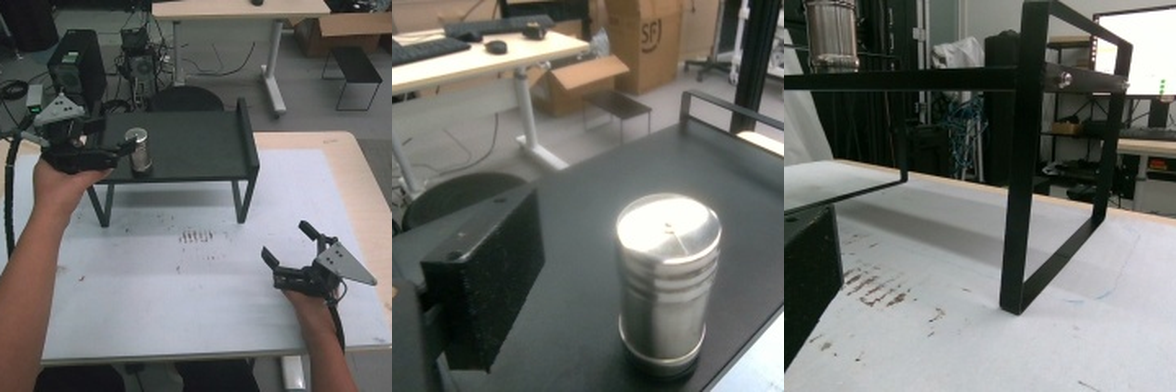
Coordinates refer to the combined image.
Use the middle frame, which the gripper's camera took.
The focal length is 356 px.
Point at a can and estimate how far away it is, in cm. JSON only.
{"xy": [668, 283], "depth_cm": 12.4}
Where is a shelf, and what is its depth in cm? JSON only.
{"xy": [760, 172], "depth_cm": 30.9}
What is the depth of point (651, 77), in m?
2.615
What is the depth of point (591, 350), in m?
0.175
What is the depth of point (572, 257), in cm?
22.5
